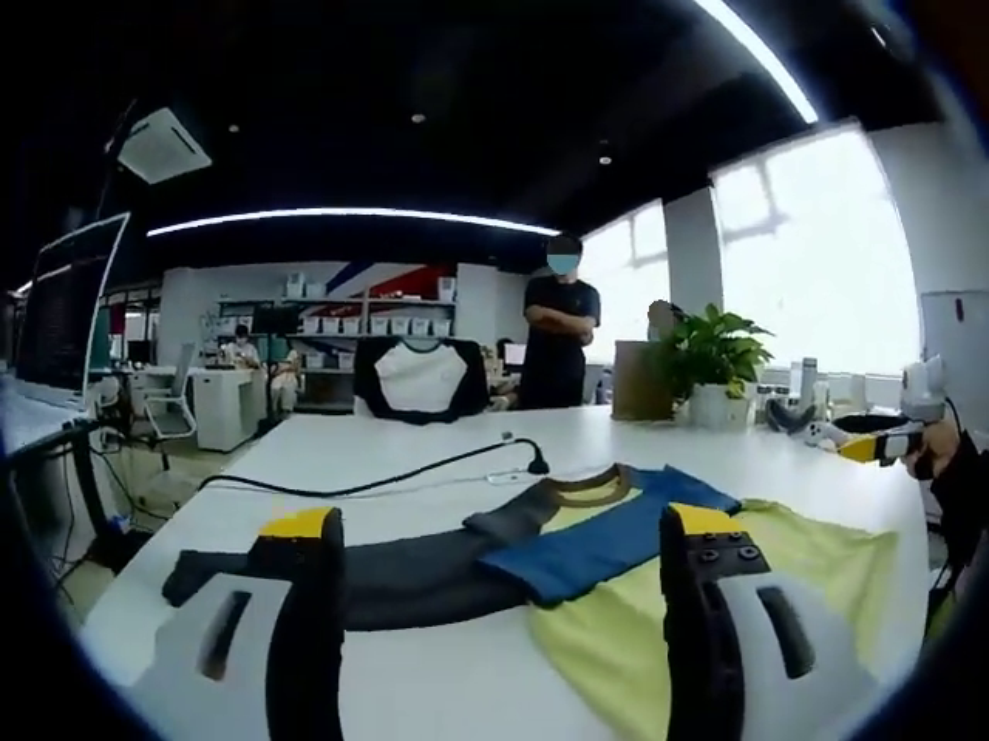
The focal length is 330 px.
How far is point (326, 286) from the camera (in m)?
4.665
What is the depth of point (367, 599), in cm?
18.4
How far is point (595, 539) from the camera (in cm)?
28.0
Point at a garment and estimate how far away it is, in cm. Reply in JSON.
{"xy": [438, 385], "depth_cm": 109.6}
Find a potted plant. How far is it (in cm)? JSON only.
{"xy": [713, 354], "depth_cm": 79.5}
